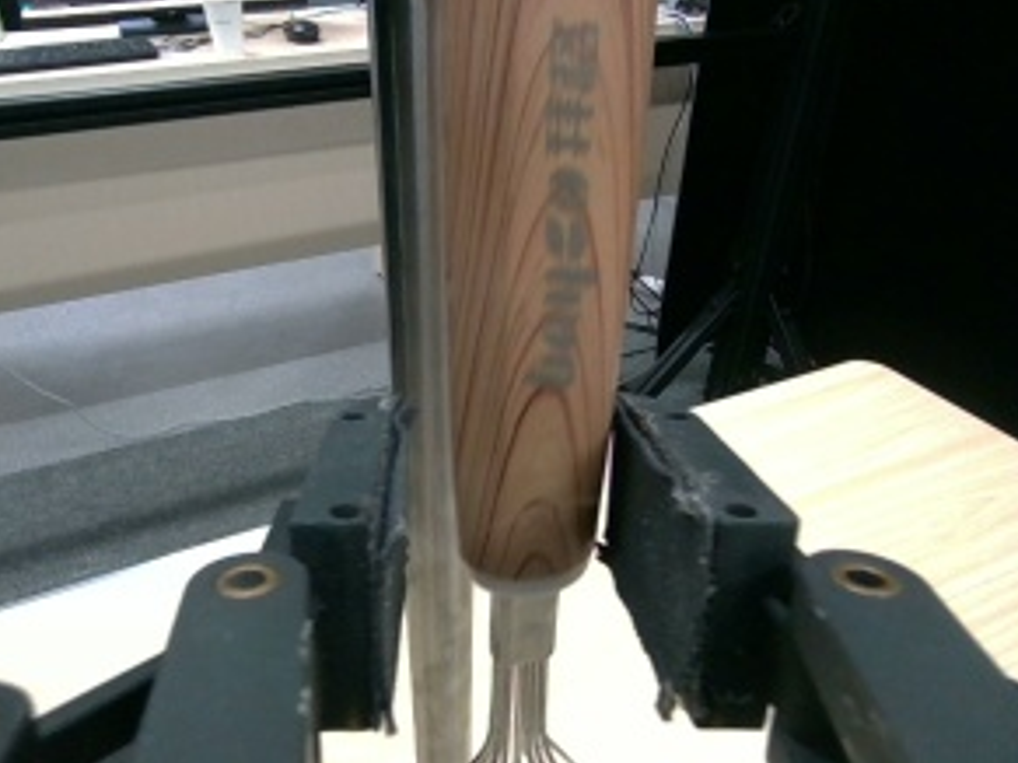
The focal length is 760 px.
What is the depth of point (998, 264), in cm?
111.5
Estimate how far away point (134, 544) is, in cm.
136.9
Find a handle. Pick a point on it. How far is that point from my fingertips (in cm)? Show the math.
Where the fingertips would meet: pixel (512, 453), depth ≈ 11.4 cm
Handle: pixel (543, 43), depth ≈ 7.9 cm
Forward = object depth − fingertip depth = 7.9 − 11.4 = -3.5 cm
Right of the fingertips ≈ 0.0 cm
Down from the fingertips ≈ -4.5 cm
Total distance = √(forward² + right² + down²) = √((-3.5)² + 0.0² + (-4.5)²) = 5.7 cm
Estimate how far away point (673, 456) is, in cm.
8.9
